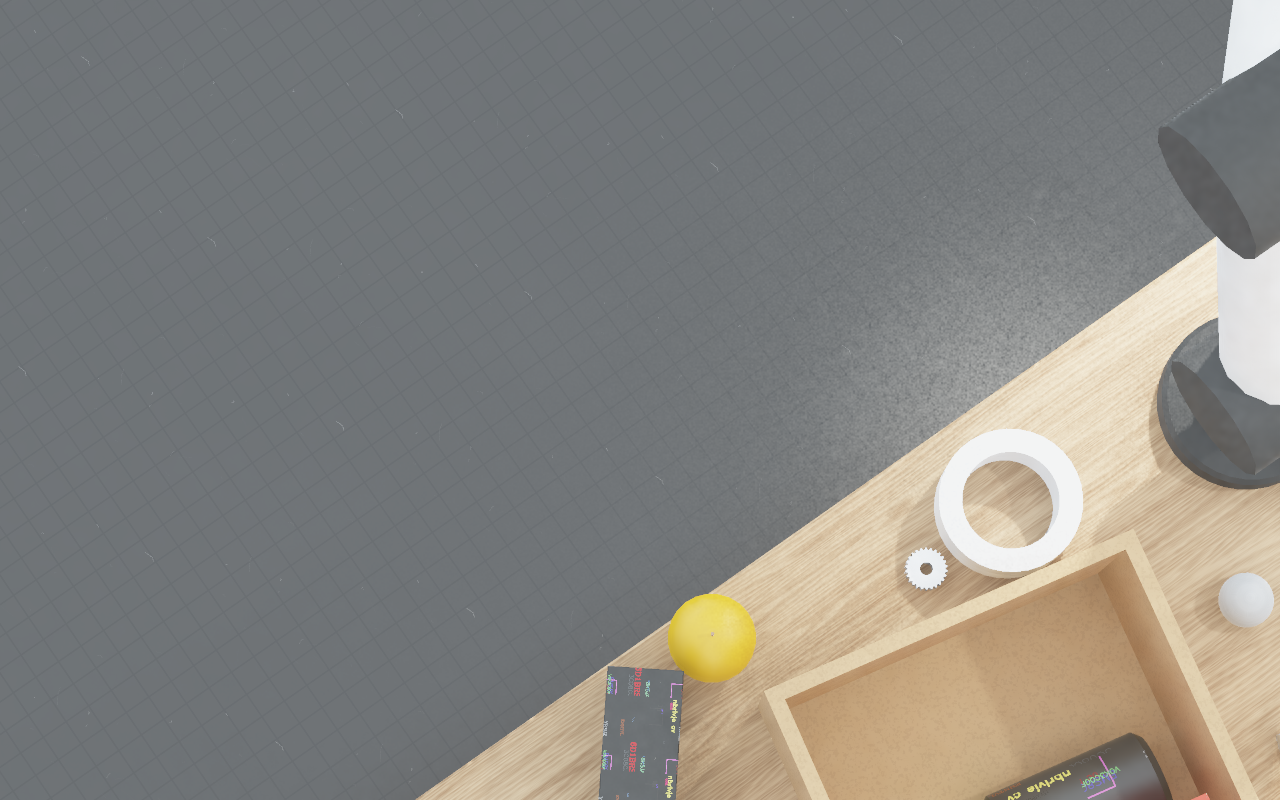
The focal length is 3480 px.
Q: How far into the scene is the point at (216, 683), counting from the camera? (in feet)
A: 11.2
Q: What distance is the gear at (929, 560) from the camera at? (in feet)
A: 9.0
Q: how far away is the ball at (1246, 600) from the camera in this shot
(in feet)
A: 8.9
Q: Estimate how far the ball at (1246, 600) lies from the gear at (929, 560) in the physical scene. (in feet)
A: 0.8
